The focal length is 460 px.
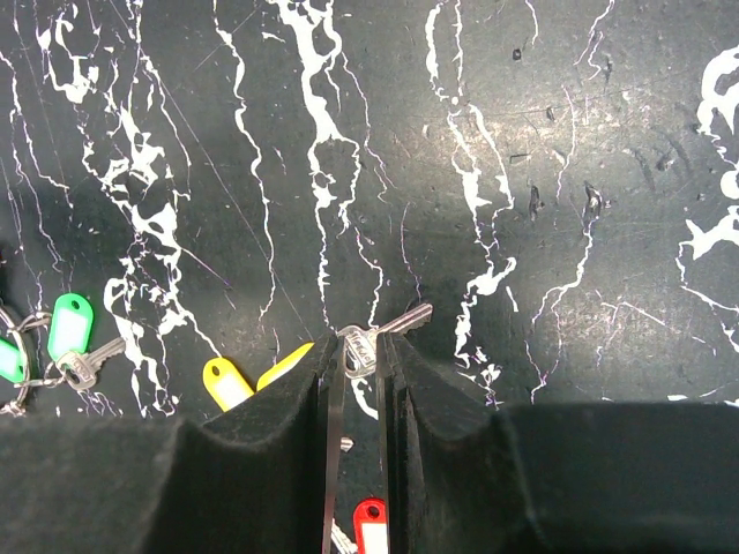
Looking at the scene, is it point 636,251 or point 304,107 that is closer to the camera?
point 636,251

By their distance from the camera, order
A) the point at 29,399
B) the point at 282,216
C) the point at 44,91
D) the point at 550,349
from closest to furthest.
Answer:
the point at 550,349 → the point at 282,216 → the point at 44,91 → the point at 29,399

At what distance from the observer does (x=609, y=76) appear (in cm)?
16.5

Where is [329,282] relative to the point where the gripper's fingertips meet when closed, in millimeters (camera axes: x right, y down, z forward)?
(-11, -16, 61)

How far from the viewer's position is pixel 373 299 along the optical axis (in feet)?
0.68

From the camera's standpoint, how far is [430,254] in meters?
0.20

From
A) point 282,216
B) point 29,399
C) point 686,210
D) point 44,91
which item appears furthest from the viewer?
point 29,399

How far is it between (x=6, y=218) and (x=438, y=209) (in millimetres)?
248

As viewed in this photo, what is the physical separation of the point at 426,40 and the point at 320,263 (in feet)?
0.34

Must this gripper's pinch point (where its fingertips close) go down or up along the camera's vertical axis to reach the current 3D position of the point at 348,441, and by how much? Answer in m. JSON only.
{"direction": "down", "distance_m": 0.062}

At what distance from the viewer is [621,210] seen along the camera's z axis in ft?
0.56

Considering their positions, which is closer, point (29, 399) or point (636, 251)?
point (636, 251)

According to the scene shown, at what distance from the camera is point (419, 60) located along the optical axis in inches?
7.16

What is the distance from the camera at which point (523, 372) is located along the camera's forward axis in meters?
0.19

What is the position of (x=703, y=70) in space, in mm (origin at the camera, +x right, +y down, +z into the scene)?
(116, -73, 157)

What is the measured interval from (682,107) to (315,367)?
158 millimetres

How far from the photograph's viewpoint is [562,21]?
0.17 meters

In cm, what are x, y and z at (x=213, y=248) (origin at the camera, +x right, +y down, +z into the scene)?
(-7.8, -1.6, 22.4)

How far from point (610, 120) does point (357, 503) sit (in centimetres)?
20.6

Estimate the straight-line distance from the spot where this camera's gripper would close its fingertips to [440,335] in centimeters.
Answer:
6.4

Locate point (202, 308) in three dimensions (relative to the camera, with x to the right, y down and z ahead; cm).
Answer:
(-8.6, 1.4, 23.3)

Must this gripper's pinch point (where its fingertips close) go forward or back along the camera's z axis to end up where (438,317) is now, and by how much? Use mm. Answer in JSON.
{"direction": "forward", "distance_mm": 50}

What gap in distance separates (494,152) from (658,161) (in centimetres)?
5.9

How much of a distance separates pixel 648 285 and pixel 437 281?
0.268 ft

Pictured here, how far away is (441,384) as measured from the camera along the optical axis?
9.7 cm

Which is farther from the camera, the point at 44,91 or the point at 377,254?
the point at 44,91

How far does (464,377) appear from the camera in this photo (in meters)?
0.20
